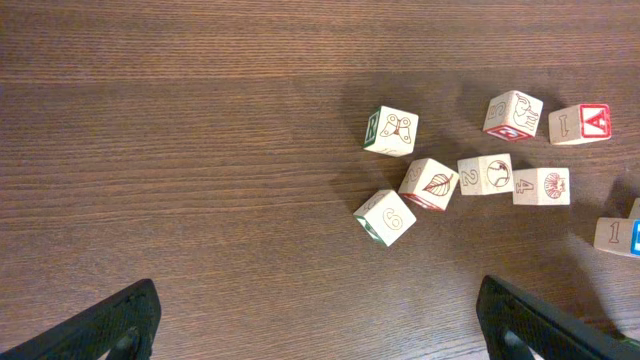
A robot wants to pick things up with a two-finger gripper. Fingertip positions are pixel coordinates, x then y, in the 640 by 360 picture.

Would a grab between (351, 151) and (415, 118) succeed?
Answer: Yes

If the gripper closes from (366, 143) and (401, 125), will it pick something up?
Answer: No

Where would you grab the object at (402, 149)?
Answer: [[369, 179], [384, 89]]

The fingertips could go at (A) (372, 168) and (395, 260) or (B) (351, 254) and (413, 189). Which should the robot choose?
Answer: A

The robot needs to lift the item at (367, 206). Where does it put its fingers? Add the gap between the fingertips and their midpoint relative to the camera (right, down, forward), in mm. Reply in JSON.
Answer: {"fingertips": [[344, 195], [411, 236]], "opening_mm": 65, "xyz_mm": [46, 28, 261]}

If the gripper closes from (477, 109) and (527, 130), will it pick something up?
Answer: Yes

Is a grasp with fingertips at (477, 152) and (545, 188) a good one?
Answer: No

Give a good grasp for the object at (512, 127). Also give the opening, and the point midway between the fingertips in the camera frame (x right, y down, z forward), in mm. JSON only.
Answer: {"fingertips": [[468, 98], [538, 129]], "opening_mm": 75, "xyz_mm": [163, -59, 286]}

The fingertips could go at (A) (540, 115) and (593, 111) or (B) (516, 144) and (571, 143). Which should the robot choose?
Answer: A

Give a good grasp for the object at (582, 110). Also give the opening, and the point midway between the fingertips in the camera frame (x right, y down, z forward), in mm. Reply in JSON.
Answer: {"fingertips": [[552, 155], [584, 101]], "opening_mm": 63, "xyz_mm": [229, -49, 297]}

